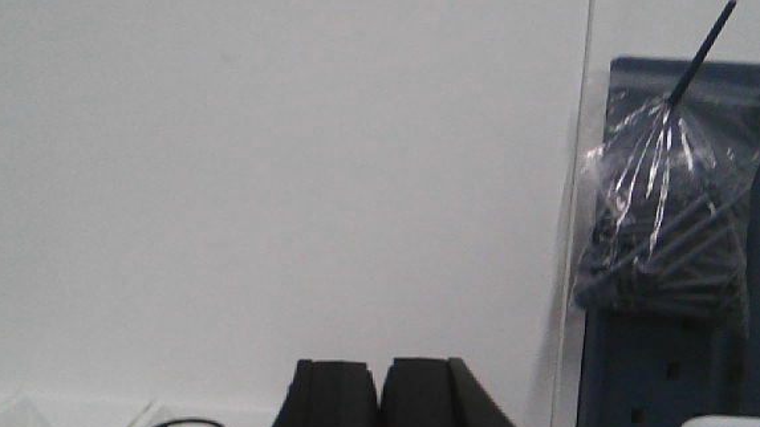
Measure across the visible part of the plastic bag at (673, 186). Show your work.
Real span: about 23.1 cm
Opposite edges: (655, 311), (687, 92)
Apparent span = sqrt((687 - 655)^2 + (311 - 92)^2) = 221 px
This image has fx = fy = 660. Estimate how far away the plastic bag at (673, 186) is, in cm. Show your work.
Distance from the camera = focal length * real span / apparent span = 660 * 23.1 / 221 = 69.0 cm
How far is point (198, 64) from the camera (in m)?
0.731
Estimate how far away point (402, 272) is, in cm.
75.6
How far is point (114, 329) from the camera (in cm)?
77.0
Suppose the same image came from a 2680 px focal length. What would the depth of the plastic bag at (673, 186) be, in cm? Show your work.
Distance from the camera = focal length * real span / apparent span = 2680 * 23.1 / 221 = 280.1 cm
